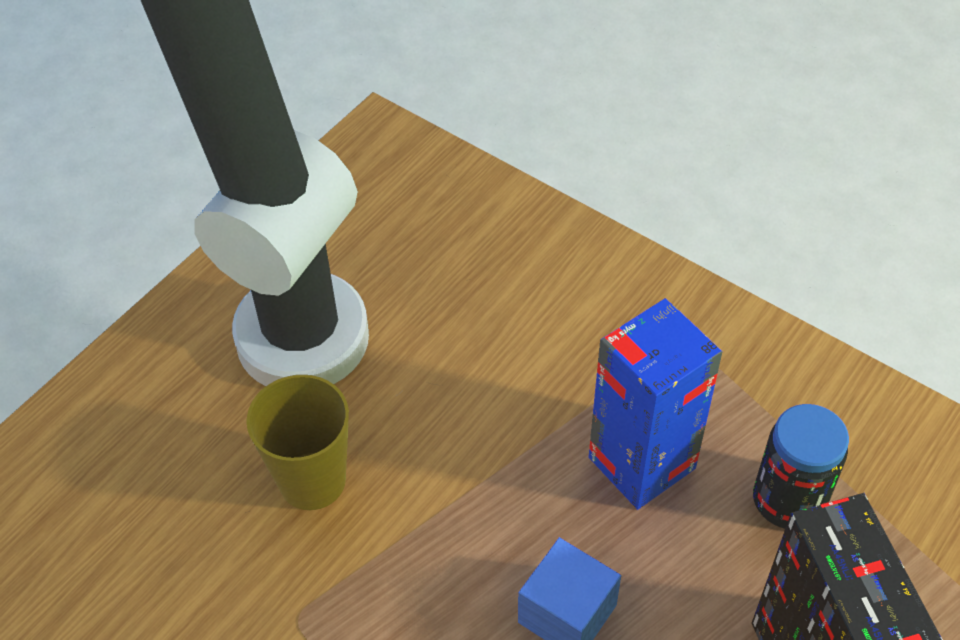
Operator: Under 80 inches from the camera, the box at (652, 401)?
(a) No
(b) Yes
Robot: (b)
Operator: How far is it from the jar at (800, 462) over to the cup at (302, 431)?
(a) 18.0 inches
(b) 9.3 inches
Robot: (a)
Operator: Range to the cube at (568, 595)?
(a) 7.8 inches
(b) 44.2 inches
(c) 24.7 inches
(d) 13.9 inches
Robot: (b)
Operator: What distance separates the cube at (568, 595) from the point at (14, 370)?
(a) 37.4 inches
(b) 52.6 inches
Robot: (b)
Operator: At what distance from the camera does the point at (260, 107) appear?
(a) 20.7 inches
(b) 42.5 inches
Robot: (b)
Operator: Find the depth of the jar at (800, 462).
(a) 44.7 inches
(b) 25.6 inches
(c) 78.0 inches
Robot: (a)
